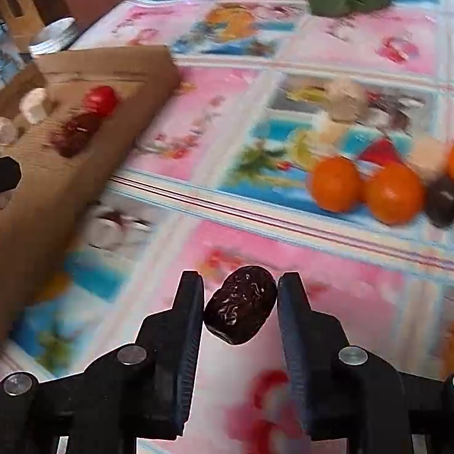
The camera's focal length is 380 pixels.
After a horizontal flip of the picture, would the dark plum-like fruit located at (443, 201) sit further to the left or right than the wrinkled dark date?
Left
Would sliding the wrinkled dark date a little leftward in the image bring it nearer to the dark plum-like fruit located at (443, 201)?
No
